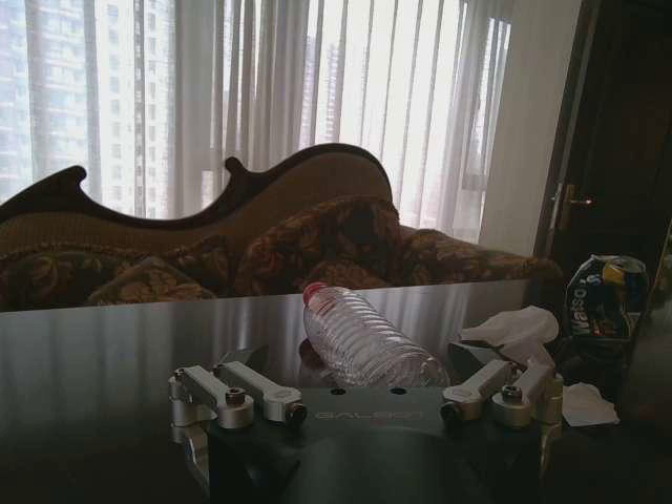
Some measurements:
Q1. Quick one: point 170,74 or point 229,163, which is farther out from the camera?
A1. Point 170,74 is the more distant one.

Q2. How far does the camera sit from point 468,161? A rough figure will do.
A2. The camera is 3.1 metres from point 468,161.

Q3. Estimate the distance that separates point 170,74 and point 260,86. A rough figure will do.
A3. That's roughly 0.5 metres.

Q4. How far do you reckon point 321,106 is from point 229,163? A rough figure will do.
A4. Just about 1.0 metres.

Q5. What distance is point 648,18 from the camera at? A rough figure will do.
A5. The depth is 2.0 metres.

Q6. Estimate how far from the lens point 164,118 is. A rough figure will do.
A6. 2.0 metres or so.

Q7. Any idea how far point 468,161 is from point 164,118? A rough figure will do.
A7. About 2.1 metres.

